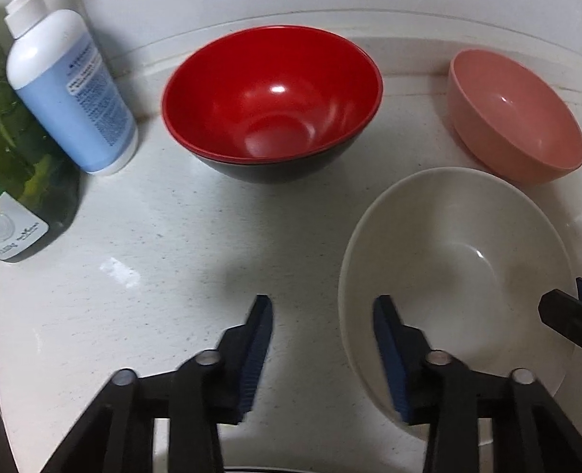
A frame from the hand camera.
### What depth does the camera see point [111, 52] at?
0.165m

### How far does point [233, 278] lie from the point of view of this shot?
0.166m

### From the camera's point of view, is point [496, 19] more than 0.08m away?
yes

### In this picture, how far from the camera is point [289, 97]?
0.187m

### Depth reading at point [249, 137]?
0.188m

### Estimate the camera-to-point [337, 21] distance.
0.183m

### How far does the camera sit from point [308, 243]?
0.172m

